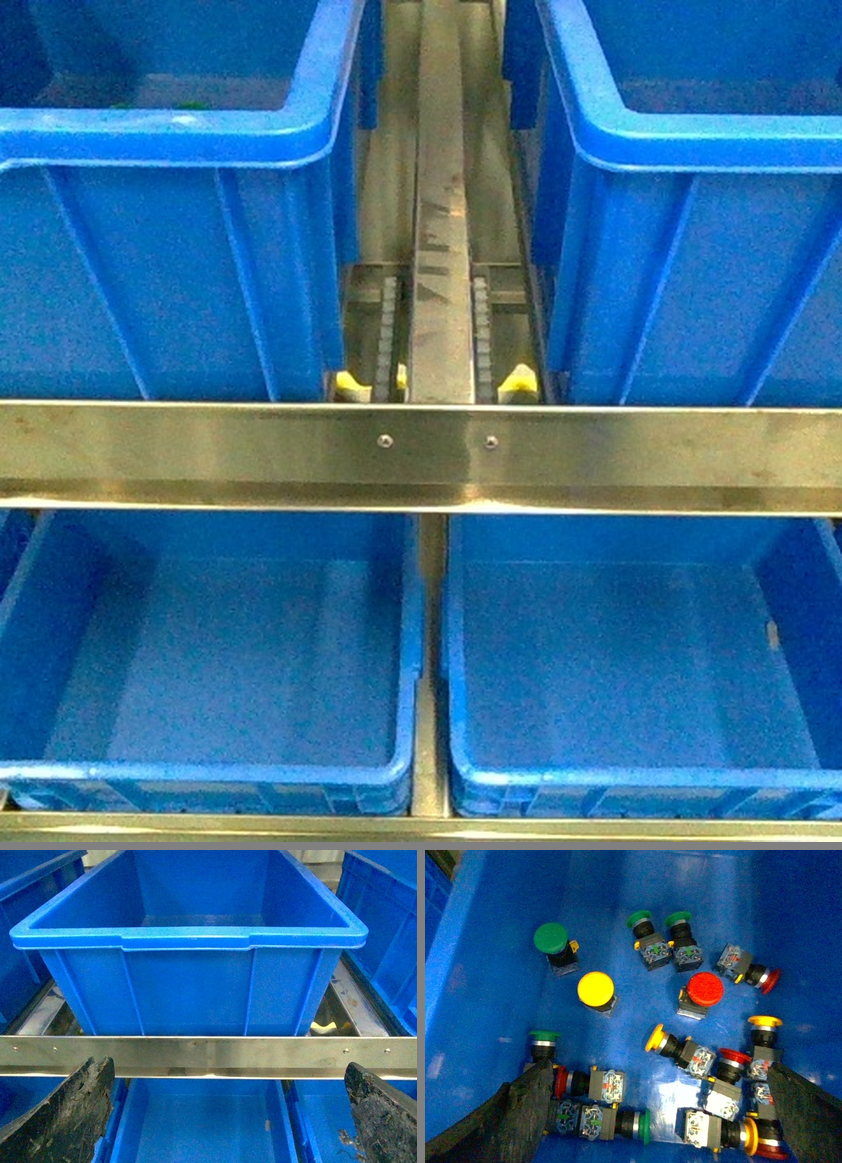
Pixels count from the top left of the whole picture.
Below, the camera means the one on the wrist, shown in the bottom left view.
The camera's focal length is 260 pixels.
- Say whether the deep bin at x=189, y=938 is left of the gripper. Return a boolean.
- true
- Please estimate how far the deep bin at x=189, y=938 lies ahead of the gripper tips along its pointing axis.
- Something like 16.3 cm.
